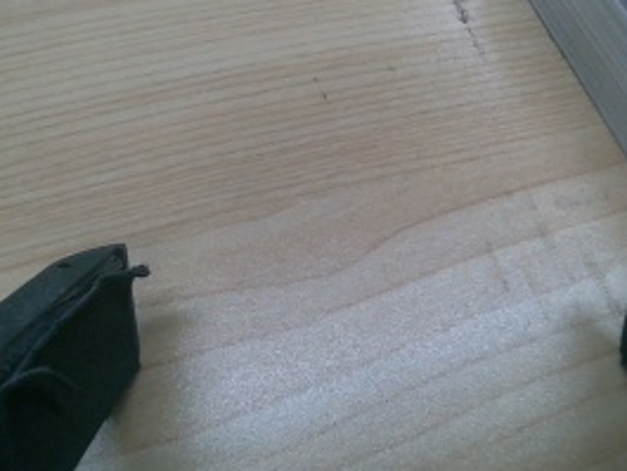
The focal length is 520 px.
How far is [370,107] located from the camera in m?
0.124

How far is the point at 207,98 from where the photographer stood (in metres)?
0.127

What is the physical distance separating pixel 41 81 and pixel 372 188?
8.9cm

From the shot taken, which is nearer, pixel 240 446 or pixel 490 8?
pixel 240 446

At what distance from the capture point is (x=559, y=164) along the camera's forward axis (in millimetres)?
115

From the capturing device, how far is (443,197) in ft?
0.369

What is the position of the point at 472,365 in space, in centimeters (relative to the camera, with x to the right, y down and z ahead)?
(3.0, 2.5, 9.6)

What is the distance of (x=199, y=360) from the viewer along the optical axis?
9.9cm

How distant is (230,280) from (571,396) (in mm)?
69

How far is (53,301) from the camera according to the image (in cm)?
6.9

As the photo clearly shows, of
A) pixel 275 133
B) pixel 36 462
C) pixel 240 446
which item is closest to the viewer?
pixel 36 462

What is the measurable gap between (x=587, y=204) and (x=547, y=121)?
2.3 cm

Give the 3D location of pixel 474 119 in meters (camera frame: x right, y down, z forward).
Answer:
(0.038, -0.028, 0.121)

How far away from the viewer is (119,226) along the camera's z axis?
11.2cm

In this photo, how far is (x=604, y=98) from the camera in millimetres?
118

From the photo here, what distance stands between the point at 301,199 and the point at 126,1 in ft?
0.268

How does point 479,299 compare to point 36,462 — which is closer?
point 36,462

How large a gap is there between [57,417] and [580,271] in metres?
0.096

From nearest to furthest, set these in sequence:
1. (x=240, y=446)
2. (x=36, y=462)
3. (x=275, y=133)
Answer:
(x=36, y=462)
(x=240, y=446)
(x=275, y=133)

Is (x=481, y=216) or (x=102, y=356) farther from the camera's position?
(x=481, y=216)

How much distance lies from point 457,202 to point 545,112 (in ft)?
0.112

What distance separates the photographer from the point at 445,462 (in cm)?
8.9

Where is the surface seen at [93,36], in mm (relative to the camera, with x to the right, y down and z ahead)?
(-59, -53, 138)
